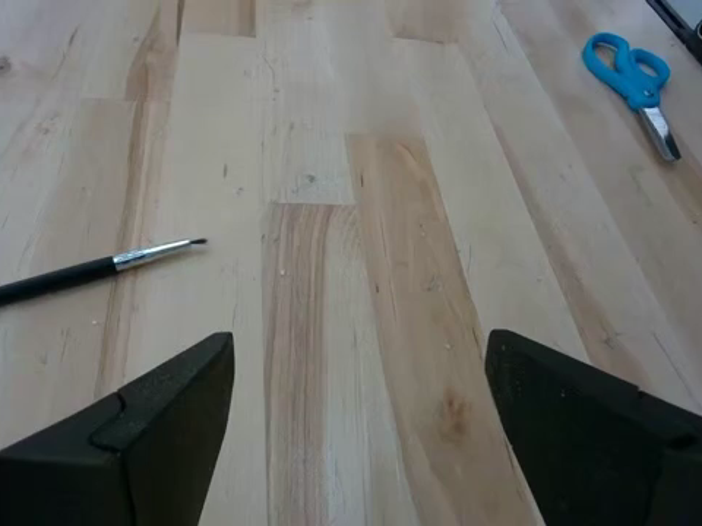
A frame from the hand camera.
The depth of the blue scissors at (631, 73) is 31.1 centimeters.
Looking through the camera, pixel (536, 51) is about 32.2 centimeters away.
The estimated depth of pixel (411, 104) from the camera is 26.4 centimeters.
